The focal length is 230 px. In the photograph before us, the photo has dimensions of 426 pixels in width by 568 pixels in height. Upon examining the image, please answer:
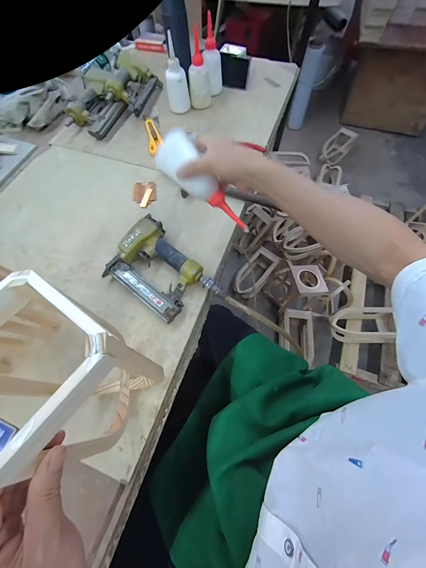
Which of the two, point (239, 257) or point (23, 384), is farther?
point (239, 257)

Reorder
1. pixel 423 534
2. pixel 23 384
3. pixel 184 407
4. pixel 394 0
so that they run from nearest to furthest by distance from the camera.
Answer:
1. pixel 423 534
2. pixel 23 384
3. pixel 184 407
4. pixel 394 0

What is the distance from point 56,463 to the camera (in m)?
0.182

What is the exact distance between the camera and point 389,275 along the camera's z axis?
0.890 feet

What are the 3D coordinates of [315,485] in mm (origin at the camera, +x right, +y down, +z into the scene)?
(108, 212, 243)

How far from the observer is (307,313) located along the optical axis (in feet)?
3.387

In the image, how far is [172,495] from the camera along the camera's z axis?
48.3 centimetres

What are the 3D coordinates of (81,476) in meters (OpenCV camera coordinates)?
(-0.192, 0.281, 0.337)

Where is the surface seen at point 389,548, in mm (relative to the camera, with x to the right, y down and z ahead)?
(121, 181, 158)

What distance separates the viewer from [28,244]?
0.511 m

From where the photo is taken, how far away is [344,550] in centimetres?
18.8

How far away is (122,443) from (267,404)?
0.830ft

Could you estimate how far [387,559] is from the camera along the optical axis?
0.155 meters

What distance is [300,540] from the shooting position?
0.228 m

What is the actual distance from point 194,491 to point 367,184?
1916 mm

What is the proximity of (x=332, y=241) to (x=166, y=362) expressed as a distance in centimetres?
32.4

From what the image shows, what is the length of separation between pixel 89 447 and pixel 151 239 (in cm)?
34.6

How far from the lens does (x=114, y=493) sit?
338mm

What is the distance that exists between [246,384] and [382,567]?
0.336 meters

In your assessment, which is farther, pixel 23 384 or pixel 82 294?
pixel 82 294

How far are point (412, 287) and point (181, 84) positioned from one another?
29.31 inches

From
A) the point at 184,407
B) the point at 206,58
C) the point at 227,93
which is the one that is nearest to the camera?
the point at 206,58
